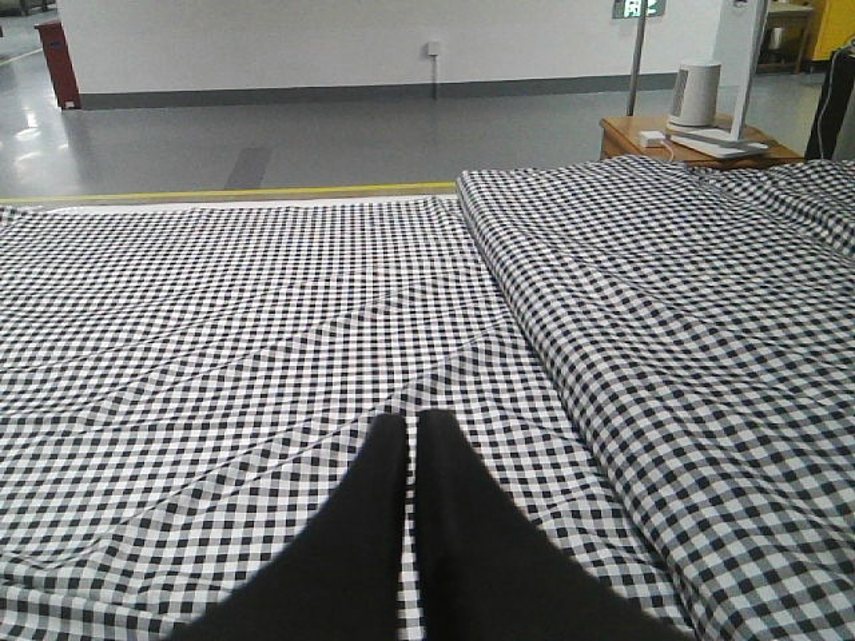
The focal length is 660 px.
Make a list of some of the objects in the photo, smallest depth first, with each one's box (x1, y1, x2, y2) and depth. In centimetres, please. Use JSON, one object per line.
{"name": "white cylindrical container", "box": [668, 60, 721, 127], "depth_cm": 190.1}
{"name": "wooden table", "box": [600, 116, 804, 170], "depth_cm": 197.8}

